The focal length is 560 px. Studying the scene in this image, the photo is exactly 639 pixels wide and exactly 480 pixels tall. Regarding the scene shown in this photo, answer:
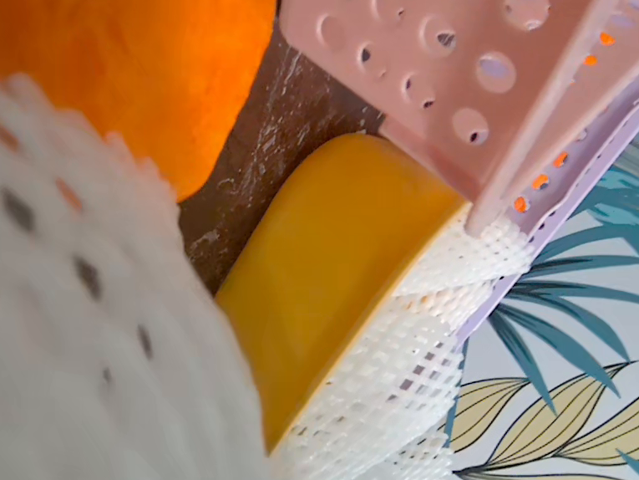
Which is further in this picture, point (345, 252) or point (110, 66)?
point (345, 252)

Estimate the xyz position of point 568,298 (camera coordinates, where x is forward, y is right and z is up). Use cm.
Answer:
(81.8, 30.4, -6.9)

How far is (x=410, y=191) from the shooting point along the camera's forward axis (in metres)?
0.231

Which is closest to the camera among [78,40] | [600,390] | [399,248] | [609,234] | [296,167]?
[78,40]

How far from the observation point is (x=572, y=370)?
30.99 inches

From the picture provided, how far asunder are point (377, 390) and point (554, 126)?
0.135 meters

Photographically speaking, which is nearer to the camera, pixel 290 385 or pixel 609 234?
pixel 290 385

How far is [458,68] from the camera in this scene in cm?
13.8

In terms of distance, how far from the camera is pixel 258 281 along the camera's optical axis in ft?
0.804

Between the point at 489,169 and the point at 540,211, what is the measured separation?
223 mm

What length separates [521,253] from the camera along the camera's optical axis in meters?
0.306

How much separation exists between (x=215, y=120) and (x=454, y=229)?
0.166 metres

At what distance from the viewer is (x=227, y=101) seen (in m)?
0.106

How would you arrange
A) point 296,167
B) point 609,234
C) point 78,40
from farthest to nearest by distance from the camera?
point 609,234, point 296,167, point 78,40

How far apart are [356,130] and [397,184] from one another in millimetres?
58

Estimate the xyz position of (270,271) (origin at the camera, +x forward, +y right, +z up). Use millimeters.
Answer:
(243, -23, -13)

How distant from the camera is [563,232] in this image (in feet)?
2.783

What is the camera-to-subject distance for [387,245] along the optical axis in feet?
0.724

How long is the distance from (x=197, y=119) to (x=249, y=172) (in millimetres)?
125

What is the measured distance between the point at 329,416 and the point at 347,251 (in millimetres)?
73

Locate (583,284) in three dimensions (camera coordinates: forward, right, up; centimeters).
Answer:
(82.2, 32.3, -5.3)

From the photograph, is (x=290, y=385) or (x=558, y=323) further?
(x=558, y=323)

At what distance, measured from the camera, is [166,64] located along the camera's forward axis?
0.087m
